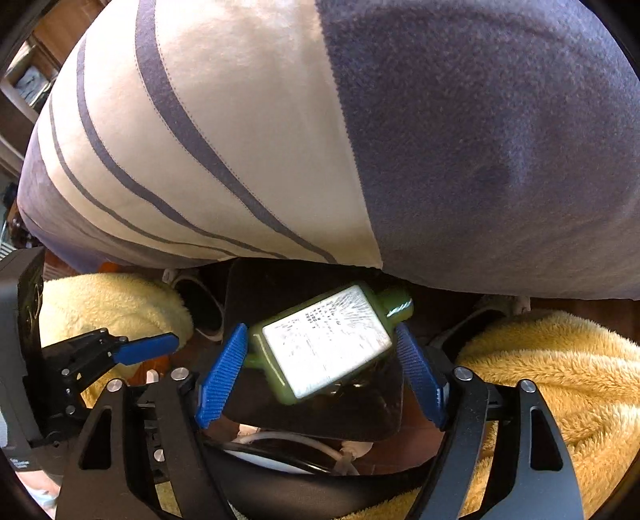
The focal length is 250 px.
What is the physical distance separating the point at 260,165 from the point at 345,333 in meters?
0.073

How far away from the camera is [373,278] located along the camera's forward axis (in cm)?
24.2

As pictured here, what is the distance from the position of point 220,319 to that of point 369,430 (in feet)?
1.293

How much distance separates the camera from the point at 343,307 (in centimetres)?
10.5

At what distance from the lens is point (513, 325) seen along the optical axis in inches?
8.61

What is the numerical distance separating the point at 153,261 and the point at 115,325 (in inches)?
5.56

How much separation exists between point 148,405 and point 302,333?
68 mm

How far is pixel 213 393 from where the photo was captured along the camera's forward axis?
0.230ft

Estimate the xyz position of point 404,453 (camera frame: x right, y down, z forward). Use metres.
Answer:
(0.154, 0.343, 0.328)

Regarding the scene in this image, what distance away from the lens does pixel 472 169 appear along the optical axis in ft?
0.177

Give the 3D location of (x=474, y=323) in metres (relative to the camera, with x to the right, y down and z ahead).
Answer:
(0.261, 0.102, 0.347)

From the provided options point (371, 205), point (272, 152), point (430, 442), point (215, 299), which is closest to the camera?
point (272, 152)

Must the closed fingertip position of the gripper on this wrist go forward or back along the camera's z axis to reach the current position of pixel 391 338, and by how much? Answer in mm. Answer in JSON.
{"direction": "back", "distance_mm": 25}

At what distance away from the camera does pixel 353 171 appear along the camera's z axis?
6.8 centimetres

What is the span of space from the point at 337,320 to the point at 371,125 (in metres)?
0.077

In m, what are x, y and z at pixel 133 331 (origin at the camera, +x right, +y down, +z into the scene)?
(-0.280, 0.103, 0.285)

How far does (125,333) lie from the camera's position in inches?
10.56

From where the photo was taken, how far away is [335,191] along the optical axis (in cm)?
8.0

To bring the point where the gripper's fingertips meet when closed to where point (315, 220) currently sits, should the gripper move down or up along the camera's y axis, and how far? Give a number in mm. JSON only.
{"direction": "up", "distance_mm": 55}

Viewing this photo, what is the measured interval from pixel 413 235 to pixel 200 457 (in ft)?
0.367

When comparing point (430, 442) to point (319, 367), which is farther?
point (430, 442)

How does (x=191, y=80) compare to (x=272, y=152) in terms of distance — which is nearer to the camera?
(x=191, y=80)

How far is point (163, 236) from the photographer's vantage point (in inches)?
5.77

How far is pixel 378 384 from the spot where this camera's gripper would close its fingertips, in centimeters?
12.5

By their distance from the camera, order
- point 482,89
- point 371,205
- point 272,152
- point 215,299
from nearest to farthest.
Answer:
1. point 482,89
2. point 272,152
3. point 371,205
4. point 215,299

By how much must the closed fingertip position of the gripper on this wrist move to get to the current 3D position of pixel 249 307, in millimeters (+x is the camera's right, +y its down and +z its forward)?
(-78, 12, 135)

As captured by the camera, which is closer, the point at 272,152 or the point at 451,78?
the point at 451,78
